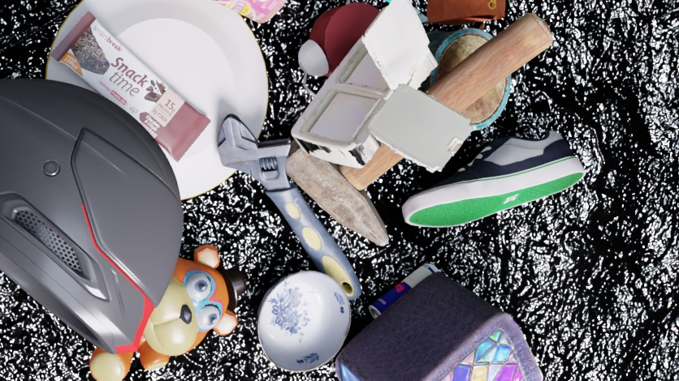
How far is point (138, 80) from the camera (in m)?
0.716
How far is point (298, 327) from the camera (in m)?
0.816
